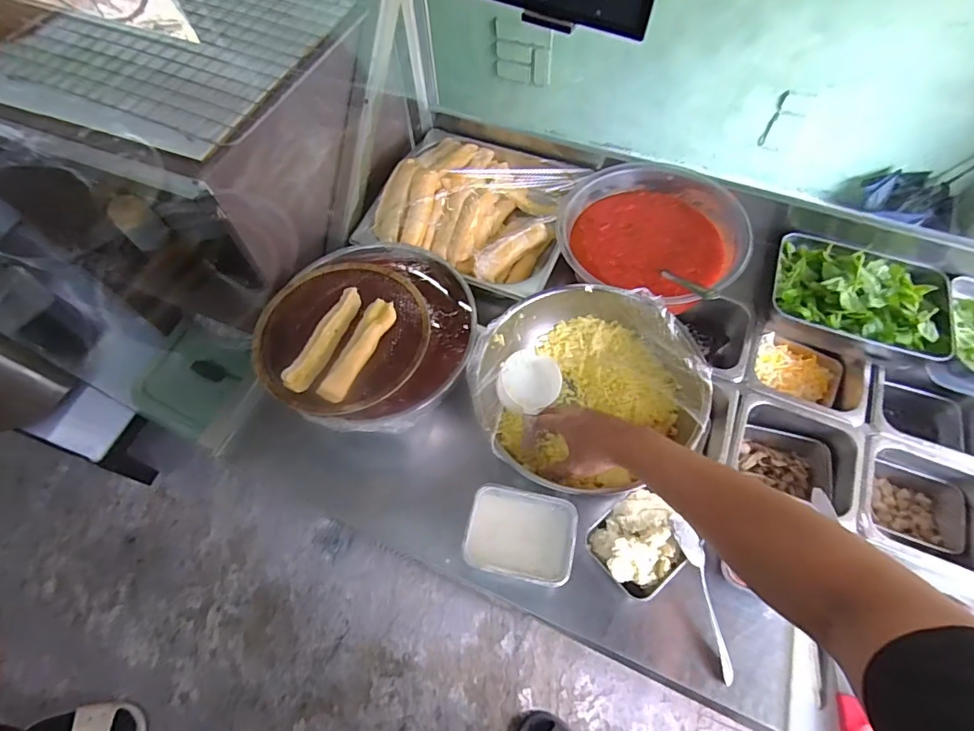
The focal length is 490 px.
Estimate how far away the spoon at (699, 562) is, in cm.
59.0
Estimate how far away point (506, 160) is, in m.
0.845
